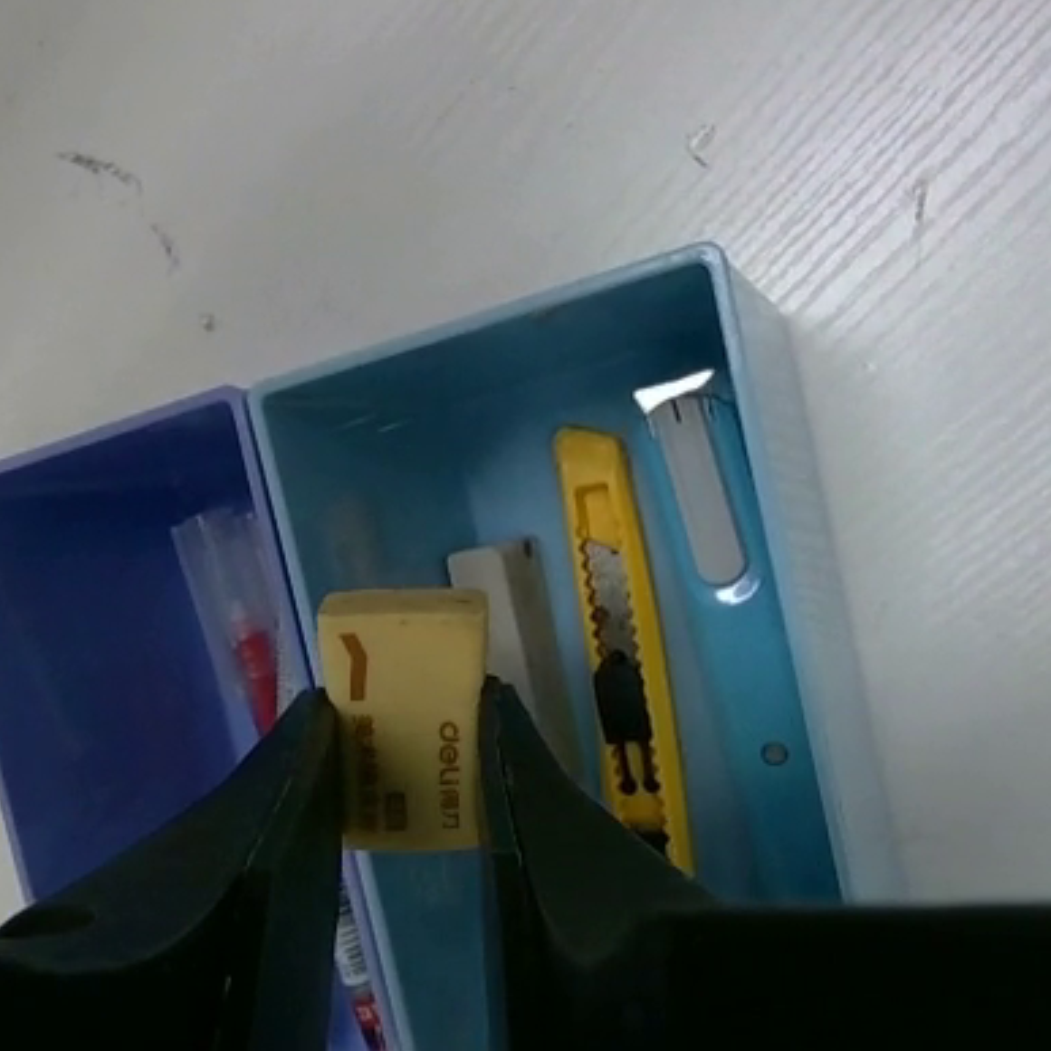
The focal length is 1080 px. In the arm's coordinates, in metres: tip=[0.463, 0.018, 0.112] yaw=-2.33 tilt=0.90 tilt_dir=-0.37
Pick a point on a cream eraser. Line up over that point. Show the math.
Cream eraser: at (403, 650)
Going straight down, the gripper lands at: (415, 708)
Offset right in the image ~ 0.005 m
Offset up in the image ~ 0.010 m
Image right, in the arm's axes = (cos(yaw), sin(yaw)) = (cos(-2.33), sin(-2.33)) = (-0.688, -0.725)
Image up, in the arm's axes = (-sin(yaw), cos(yaw)) = (0.725, -0.688)
Move = offset right * image right + offset up * image up = 0.005 * (-0.688, -0.725) + 0.010 * (0.725, -0.688) = (0.004, -0.011) m
Goal = tip + move = (0.463, 0.018) + (0.004, -0.011) = (0.467, 0.007) m
Length of the move = sqrt(0.004**2 + (-0.011)**2) = 0.012 m
Lined up to begin with (within 0.02 m)? 0.012 < 0.02, so yes
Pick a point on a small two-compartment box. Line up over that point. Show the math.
Small two-compartment box: at (397, 454)
Going straight down, the gripper lands at: (415, 708)
Offset right in the image ~ -0.028 m
Offset up in the image ~ 0.037 m
Image right, in the arm's axes = (cos(yaw), sin(yaw)) = (cos(-2.33), sin(-2.33)) = (-0.688, -0.725)
Image up, in the arm's axes = (-sin(yaw), cos(yaw)) = (0.725, -0.688)
Move = offset right * image right + offset up * image up = -0.028 * (-0.688, -0.725) + 0.037 * (0.725, -0.688) = (0.046, -0.005) m
Goal = tip + move = (0.463, 0.018) + (0.046, -0.005) = (0.509, 0.013) m
Length of the move = sqrt(0.046**2 + (-0.005)**2) = 0.046 m
Lined up to begin with (within 0.02 m)? 0.046 >= 0.02, so no
